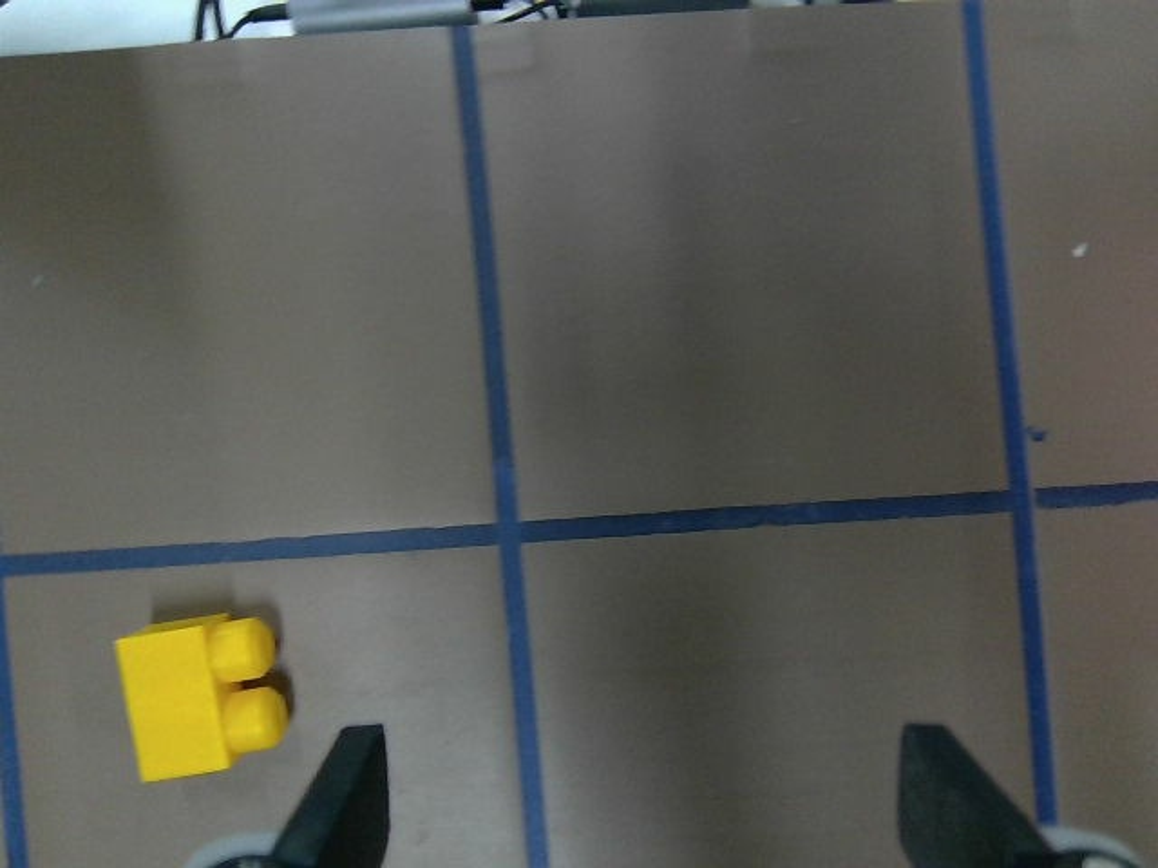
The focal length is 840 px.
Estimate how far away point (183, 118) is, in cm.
37.0
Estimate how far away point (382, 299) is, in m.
0.37
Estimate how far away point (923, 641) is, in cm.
38.1
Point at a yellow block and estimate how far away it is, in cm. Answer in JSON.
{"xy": [194, 718], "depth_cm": 35.1}
